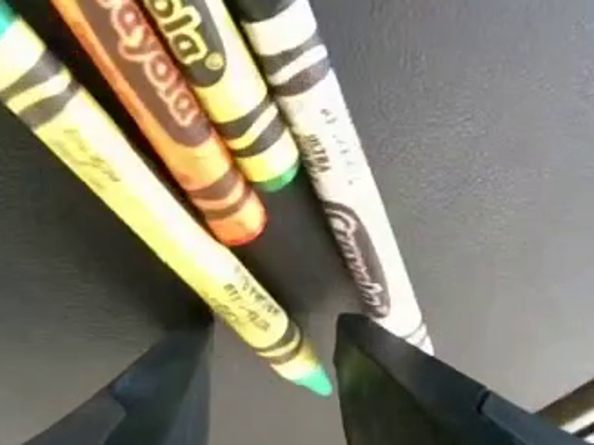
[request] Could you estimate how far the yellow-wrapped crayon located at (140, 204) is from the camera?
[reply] Approximately 8.1 cm
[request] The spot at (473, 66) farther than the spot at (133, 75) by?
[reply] Approximately 3.0 cm
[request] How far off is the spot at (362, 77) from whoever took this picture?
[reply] Approximately 9.2 cm
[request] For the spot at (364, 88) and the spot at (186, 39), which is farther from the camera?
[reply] The spot at (364, 88)
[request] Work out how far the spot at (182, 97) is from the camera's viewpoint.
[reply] Approximately 7.3 cm
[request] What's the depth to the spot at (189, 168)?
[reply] Approximately 7.8 cm
